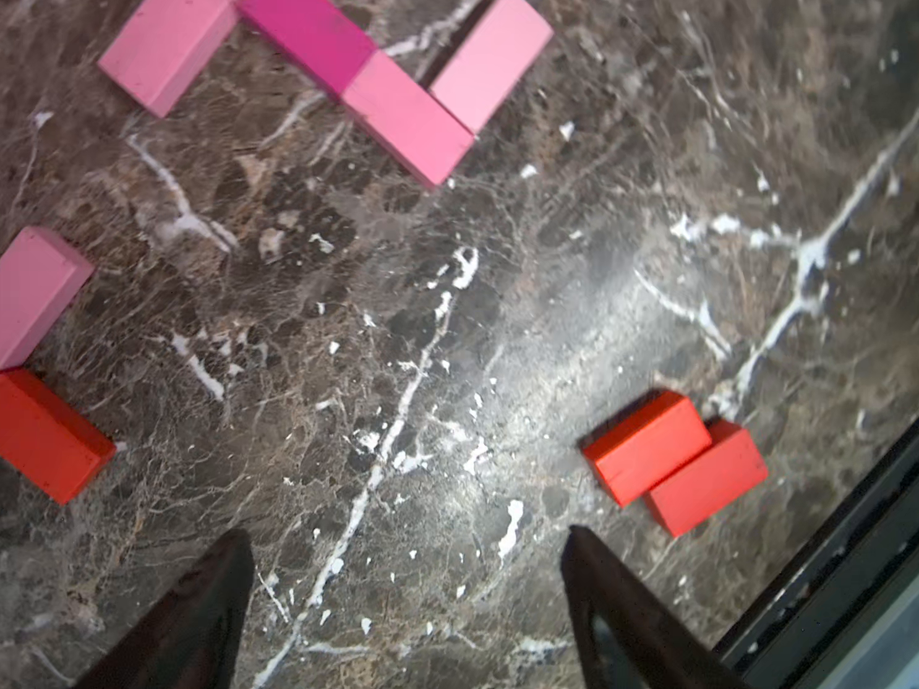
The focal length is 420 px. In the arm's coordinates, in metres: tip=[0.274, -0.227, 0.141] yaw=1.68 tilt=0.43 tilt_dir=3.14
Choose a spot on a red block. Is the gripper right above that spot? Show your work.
Red block: at (726, 470)
Going straight down, the gripper lands at: (393, 406)
Error right in the picture ≈ 0.176 m
Error up in the picture ≈ -0.031 m
Picture right, in the arm's axes = (cos(yaw), sin(yaw)) = (cos(1.68), sin(1.68)) = (-0.109, 0.994)
Picture up, in the arm's axes = (-sin(yaw), cos(yaw)) = (-0.994, -0.109)
Move = error right × picture right + error up × picture up = 0.176 × (-0.109, 0.994) + (-0.031) × (-0.994, -0.109) = (0.012, 0.178) m
Target = tip + move = (0.274, -0.227) + (0.012, 0.178) = (0.286, -0.049) m
Length of the move = √(0.012² + 0.178²) = 0.178 m
Lined up (within 0.02 m)? 0.178 ≥ 0.02, so no
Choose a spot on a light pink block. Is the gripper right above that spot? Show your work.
Light pink block: at (401, 115)
Going straight down, the gripper lands at: (393, 406)
Error right in the picture ≈ 0.004 m
Error up in the picture ≈ 0.135 m
Picture right, in the arm's axes = (cos(yaw), sin(yaw)) = (cos(1.68), sin(1.68)) = (-0.109, 0.994)
Picture up, in the arm's axes = (-sin(yaw), cos(yaw)) = (-0.994, -0.109)
Move = error right × picture right + error up × picture up = 0.004 × (-0.109, 0.994) + 0.135 × (-0.994, -0.109) = (-0.135, -0.011) m
Target = tip + move = (0.274, -0.227) + (-0.135, -0.011) = (0.139, -0.238) m
Length of the move = √((-0.135)² + (-0.011)²) = 0.135 m
Lined up (within 0.02 m)? 0.135 ≥ 0.02, so no
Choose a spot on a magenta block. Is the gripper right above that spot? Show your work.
Magenta block: at (286, 7)
Going straight down, the gripper lands at: (393, 406)
Error right in the picture ≈ -0.050 m
Error up in the picture ≈ 0.179 m
Picture right, in the arm's axes = (cos(yaw), sin(yaw)) = (cos(1.68), sin(1.68)) = (-0.109, 0.994)
Picture up, in the arm's axes = (-sin(yaw), cos(yaw)) = (-0.994, -0.109)
Move = error right × picture right + error up × picture up = -0.050 × (-0.109, 0.994) + 0.179 × (-0.994, -0.109) = (-0.172, -0.069) m
Target = tip + move = (0.274, -0.227) + (-0.172, -0.069) = (0.102, -0.296) m
Length of the move = √((-0.172)² + (-0.069)²) = 0.185 m
Lined up (within 0.02 m)? 0.185 ≥ 0.02, so no
